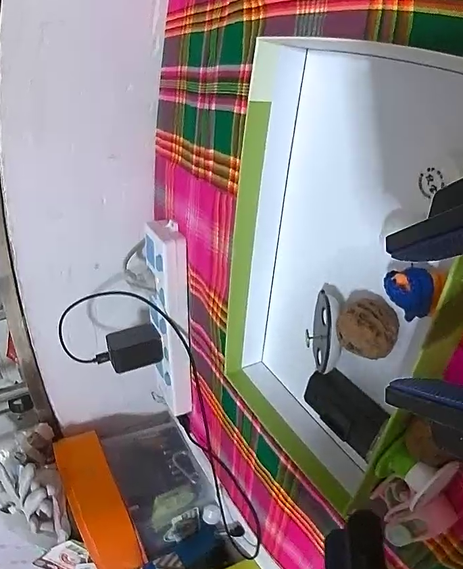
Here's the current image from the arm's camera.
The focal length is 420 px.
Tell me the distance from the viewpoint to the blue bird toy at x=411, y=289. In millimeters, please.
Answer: approx. 160mm
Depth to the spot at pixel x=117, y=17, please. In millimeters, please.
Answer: approx. 393mm
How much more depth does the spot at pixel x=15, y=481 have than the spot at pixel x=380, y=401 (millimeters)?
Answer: approx. 298mm
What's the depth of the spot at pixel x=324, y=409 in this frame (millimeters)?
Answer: approx. 235mm
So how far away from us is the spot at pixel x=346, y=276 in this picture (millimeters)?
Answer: approx. 227mm
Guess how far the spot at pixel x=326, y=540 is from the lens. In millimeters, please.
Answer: approx. 204mm
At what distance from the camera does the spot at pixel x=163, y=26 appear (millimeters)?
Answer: approx. 419mm
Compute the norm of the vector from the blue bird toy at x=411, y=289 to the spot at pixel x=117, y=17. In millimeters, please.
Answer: approx. 441mm
